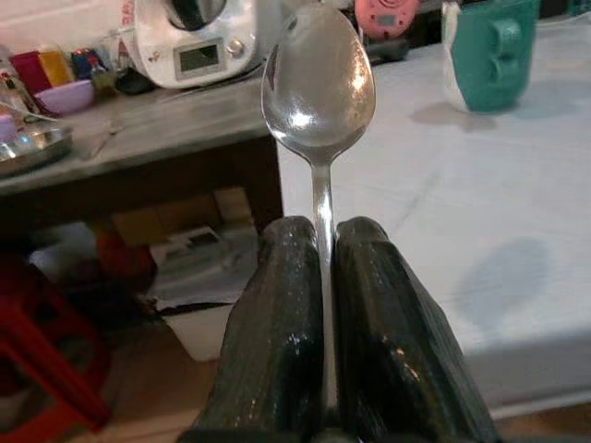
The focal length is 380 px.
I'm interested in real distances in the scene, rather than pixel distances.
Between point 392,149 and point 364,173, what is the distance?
49 millimetres

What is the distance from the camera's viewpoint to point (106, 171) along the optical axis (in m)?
0.544

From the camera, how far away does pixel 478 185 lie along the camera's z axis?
26.1 cm

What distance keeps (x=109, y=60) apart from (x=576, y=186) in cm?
117.2

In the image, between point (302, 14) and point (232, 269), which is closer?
point (302, 14)

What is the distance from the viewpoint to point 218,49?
2.786ft

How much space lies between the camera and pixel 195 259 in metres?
1.070

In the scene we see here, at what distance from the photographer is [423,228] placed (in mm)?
229

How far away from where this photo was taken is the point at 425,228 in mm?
229

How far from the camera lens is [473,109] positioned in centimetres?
37.7

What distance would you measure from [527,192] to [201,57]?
2.577 feet

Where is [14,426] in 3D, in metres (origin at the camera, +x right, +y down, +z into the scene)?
(-0.779, 0.597, 1.047)

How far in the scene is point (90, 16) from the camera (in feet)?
3.465

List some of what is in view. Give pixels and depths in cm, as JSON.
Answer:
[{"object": "metal spoon", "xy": [319, 87], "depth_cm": 12.4}]

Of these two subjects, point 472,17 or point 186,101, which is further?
point 186,101

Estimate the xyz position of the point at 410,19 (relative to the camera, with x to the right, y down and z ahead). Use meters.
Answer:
(0.231, -0.384, 0.742)

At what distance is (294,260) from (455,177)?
0.237 m

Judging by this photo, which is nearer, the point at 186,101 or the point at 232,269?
the point at 186,101
